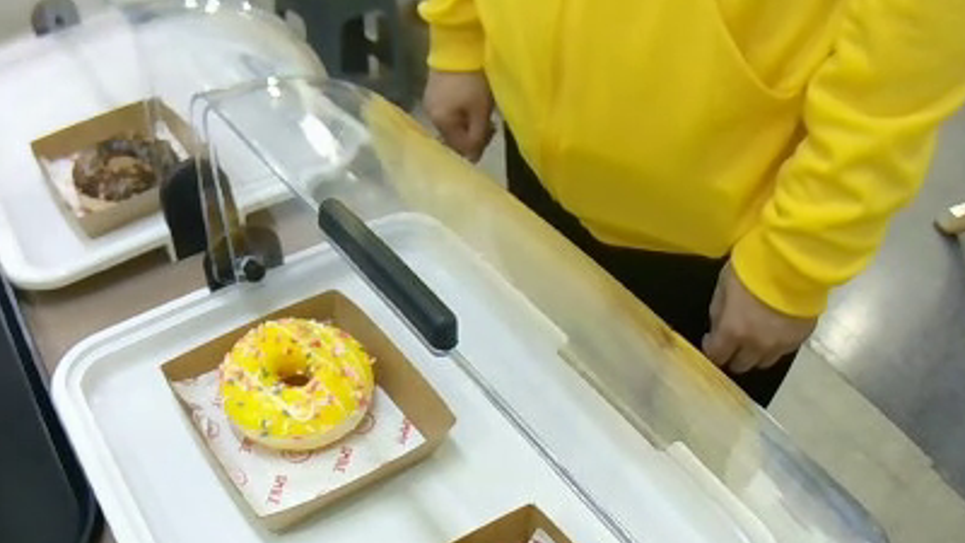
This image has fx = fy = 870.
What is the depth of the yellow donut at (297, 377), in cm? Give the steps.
Physical size ≈ 9.1 cm
Opposite edges: (220, 384), (372, 384)
Size in pixels = 372 - 220 = 152 px
Distance from the camera = focal length × physical size / size in pixels = 870 × 9.1 / 152 = 52.1 cm
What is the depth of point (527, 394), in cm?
34.4
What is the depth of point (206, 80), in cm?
52.9
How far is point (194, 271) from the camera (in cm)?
65.3
